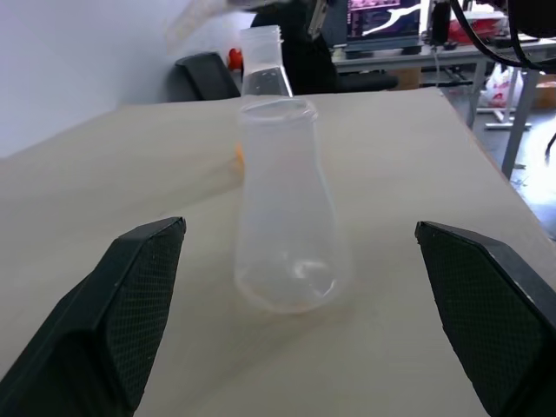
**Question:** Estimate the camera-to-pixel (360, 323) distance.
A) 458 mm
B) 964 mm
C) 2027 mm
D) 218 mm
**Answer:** D) 218 mm

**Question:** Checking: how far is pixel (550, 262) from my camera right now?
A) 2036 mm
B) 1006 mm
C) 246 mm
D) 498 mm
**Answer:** C) 246 mm

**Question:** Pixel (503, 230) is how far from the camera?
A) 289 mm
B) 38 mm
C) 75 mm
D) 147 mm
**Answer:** A) 289 mm

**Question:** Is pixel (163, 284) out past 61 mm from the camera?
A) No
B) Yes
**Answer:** B) Yes

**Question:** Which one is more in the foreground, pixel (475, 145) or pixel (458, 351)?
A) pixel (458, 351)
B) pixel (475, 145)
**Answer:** A) pixel (458, 351)

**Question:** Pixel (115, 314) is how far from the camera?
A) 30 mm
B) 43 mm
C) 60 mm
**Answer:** C) 60 mm

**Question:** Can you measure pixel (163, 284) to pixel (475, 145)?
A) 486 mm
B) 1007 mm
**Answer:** A) 486 mm

